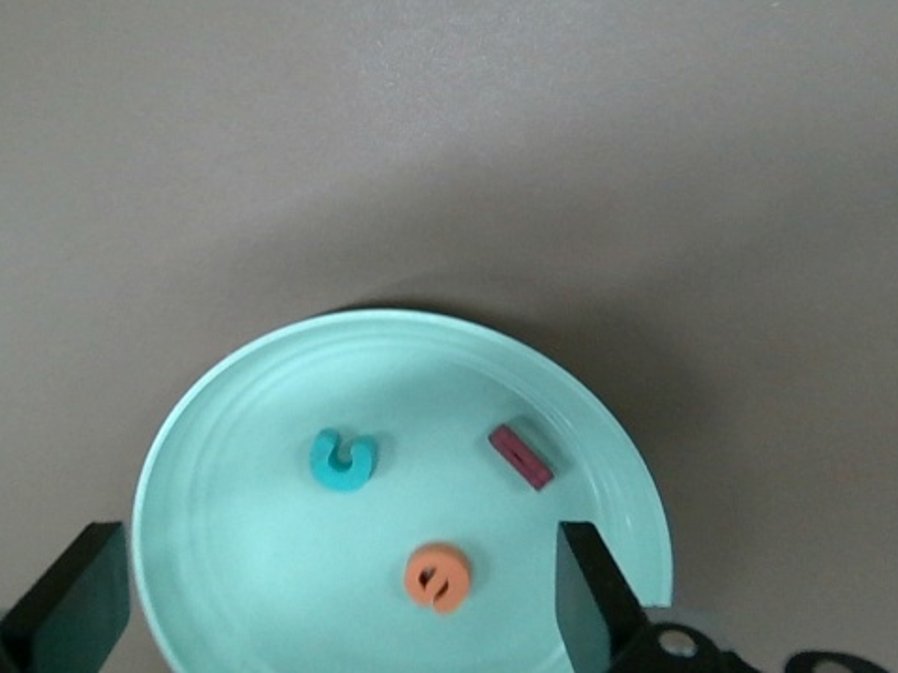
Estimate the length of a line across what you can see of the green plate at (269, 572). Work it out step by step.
Actual size ~ 18.9 cm
Edges: (135, 507), (660, 507)
Size in the image = 660 - 135 = 525 px
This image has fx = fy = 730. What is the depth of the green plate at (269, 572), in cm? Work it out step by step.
Distance from the camera = focal length * actual size / size in the image = 730 * 18.9 / 525 = 26.3 cm
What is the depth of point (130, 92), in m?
0.269
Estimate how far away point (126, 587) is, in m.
0.151
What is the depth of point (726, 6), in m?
0.242
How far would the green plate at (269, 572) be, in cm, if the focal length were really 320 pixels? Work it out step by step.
Distance from the camera = focal length * actual size / size in the image = 320 * 18.9 / 525 = 11.5 cm
